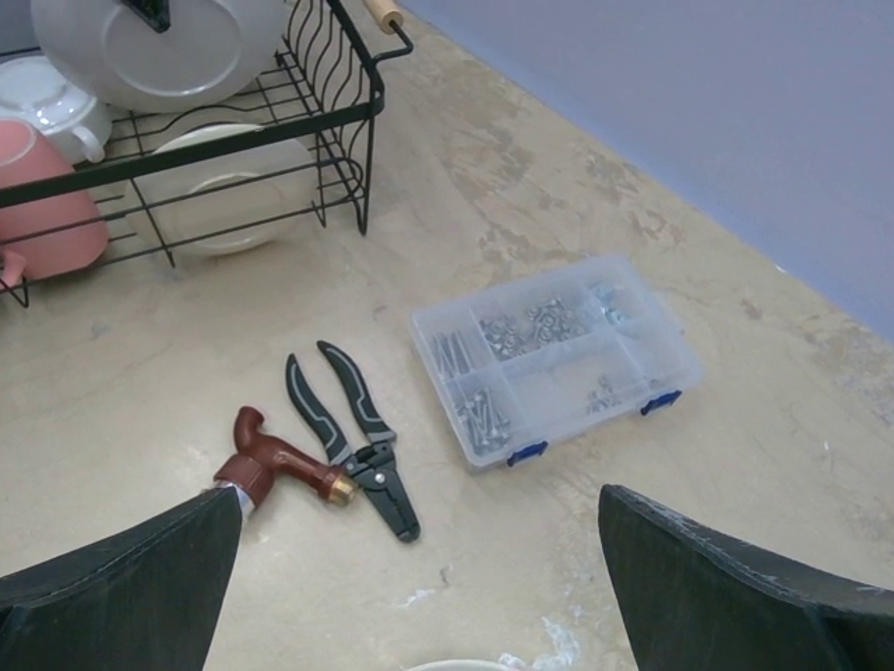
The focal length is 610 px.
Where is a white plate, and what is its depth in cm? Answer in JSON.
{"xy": [171, 70], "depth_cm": 51.5}
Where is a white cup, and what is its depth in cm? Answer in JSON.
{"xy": [23, 90], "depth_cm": 53.1}
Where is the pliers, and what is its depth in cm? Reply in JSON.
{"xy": [369, 464], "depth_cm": 45.1}
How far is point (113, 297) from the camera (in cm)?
51.9
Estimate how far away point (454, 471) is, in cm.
46.1
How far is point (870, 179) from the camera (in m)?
0.502
